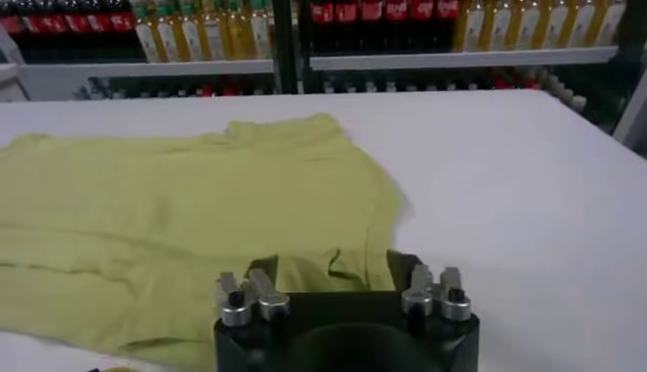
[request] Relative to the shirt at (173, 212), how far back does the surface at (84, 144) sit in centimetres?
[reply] 12.8 cm
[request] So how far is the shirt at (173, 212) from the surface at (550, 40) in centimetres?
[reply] 110.8 cm
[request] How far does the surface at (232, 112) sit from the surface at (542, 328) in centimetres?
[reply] 47.7 cm
